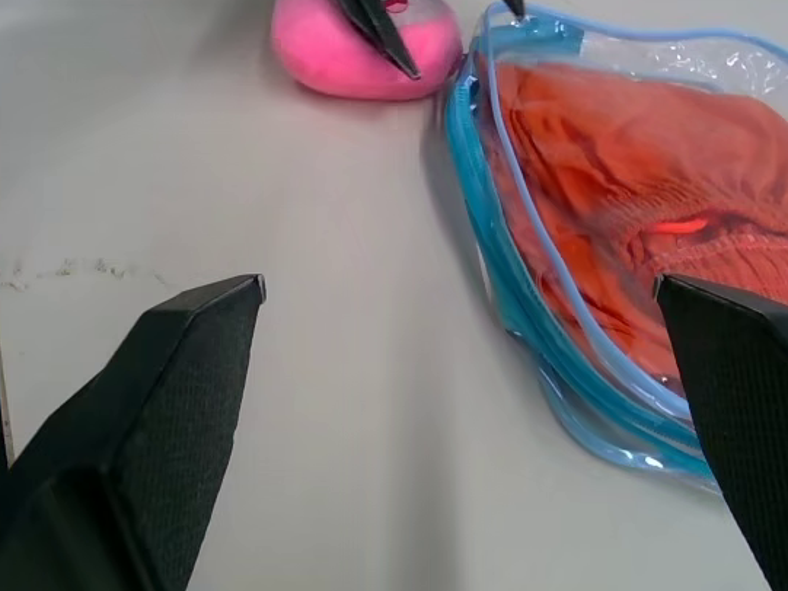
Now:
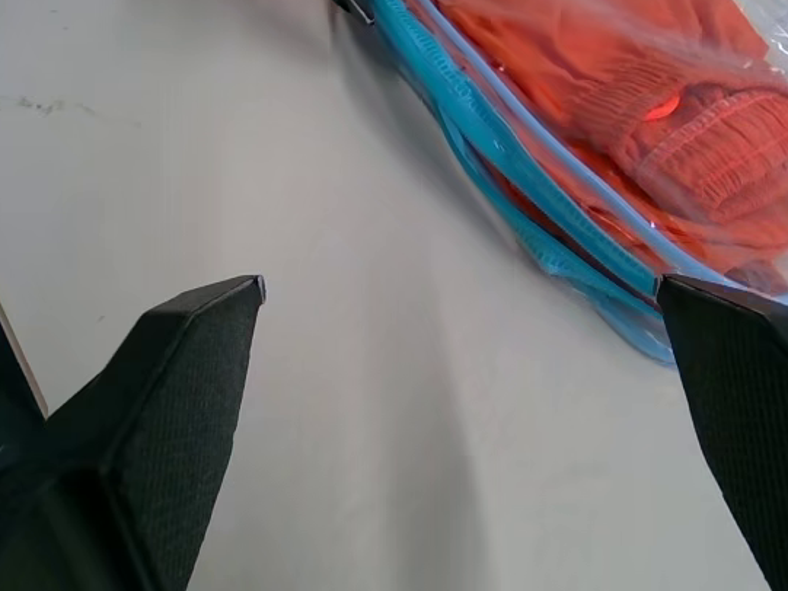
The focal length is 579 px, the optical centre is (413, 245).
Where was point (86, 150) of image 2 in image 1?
hidden
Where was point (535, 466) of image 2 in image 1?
out of view
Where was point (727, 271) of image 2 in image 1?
out of view
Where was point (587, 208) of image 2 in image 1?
moved
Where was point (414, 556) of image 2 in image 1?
out of view
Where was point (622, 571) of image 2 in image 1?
out of view
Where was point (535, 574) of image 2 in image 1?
out of view
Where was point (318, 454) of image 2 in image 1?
out of view
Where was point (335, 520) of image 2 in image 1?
out of view
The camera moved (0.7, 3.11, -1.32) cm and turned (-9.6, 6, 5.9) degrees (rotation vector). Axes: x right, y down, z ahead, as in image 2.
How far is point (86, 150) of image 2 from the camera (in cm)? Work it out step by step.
Match in image 1: hidden, so can't triangulate
Depth by eye ≈ 20.3 cm
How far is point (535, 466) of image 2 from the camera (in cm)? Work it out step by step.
Match in image 1: out of view, so can't triangulate
Depth by eye ≈ 17.8 cm
